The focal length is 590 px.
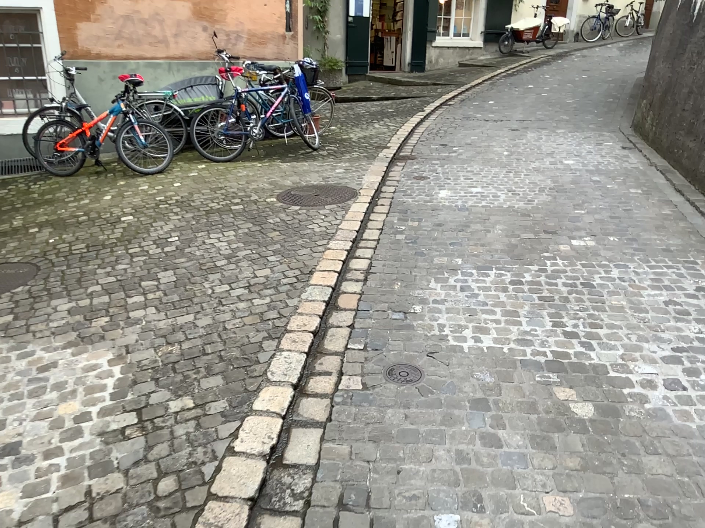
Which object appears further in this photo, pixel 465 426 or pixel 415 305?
pixel 415 305

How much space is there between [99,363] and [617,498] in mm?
2240

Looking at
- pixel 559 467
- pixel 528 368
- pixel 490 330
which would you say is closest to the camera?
pixel 559 467

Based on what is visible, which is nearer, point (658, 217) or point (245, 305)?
point (245, 305)

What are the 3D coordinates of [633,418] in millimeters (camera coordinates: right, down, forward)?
(1142, 613, 2332)

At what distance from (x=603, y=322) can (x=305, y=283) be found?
167 cm

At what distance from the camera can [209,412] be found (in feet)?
7.70

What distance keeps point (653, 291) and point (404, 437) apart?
2.00m

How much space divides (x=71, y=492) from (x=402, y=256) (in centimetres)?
255

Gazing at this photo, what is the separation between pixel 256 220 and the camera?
4711 mm

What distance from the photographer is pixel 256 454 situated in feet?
6.96

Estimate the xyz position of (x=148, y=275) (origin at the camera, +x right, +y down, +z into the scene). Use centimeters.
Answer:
(-128, 7, 379)

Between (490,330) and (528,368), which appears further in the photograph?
(490,330)

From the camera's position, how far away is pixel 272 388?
2508mm

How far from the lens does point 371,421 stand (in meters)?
2.34

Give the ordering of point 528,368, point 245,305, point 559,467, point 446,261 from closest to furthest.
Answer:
point 559,467
point 528,368
point 245,305
point 446,261

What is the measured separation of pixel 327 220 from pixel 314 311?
1568mm

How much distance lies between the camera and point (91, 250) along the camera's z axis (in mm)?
4301

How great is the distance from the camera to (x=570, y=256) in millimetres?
3916

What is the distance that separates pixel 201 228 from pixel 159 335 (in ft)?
5.70

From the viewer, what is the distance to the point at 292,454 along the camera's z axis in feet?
7.10

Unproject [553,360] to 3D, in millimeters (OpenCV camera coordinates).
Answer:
(963, 447, 2725)

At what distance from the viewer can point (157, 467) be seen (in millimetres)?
2062
